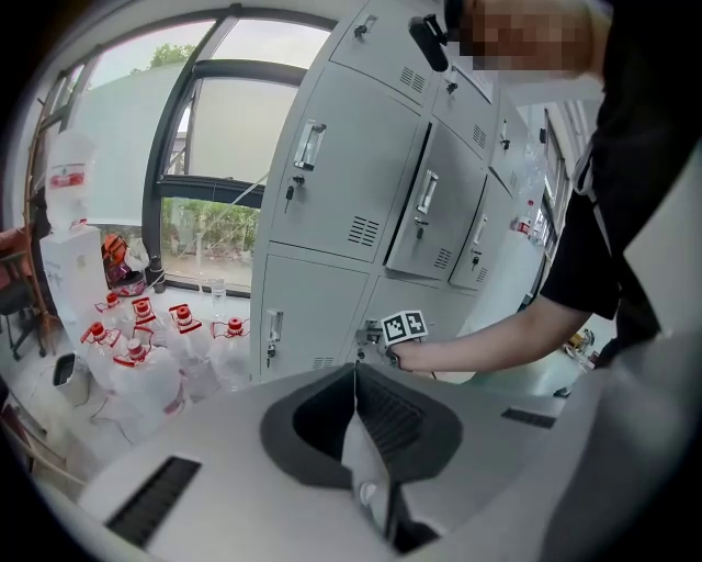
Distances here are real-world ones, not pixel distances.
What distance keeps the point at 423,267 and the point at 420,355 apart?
25.9cm

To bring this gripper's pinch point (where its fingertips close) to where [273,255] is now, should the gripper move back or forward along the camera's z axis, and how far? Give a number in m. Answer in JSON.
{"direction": "forward", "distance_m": 0.238}

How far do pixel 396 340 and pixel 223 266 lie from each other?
1373 mm

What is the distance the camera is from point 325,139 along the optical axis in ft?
0.914

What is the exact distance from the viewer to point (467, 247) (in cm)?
50.6

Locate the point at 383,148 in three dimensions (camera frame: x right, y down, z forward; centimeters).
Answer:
(7.2, -30.8, 31.7)

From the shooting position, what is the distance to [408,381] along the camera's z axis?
0.082m

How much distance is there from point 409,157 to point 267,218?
36.6 centimetres

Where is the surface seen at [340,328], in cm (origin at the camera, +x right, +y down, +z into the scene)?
(-3.5, 14.1, 49.1)

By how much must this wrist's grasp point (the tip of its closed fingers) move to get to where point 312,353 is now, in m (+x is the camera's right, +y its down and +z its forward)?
(-0.137, 0.177, 0.389)

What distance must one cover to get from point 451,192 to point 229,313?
115.2 centimetres

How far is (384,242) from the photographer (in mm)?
417

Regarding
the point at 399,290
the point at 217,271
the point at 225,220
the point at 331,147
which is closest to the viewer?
the point at 331,147

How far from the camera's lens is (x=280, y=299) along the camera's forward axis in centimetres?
39.3

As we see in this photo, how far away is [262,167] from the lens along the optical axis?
840mm

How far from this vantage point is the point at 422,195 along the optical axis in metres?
0.364

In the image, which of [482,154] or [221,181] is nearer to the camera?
[482,154]

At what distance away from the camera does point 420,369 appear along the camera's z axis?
333 millimetres

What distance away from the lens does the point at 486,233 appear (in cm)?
51.2

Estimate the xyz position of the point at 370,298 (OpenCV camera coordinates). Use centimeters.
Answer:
(5.2, 4.6, 47.6)

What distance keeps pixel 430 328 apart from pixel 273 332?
0.590 meters

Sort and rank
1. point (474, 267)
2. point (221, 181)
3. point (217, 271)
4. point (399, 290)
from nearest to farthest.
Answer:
point (399, 290) → point (474, 267) → point (221, 181) → point (217, 271)

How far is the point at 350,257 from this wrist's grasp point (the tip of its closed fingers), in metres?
0.318

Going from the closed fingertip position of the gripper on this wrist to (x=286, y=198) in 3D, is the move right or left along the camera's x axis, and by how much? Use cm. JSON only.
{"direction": "left", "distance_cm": 13.2}

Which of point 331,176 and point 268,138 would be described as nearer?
point 331,176

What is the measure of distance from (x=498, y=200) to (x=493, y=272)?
1.117 ft

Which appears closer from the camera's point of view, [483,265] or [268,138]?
[483,265]
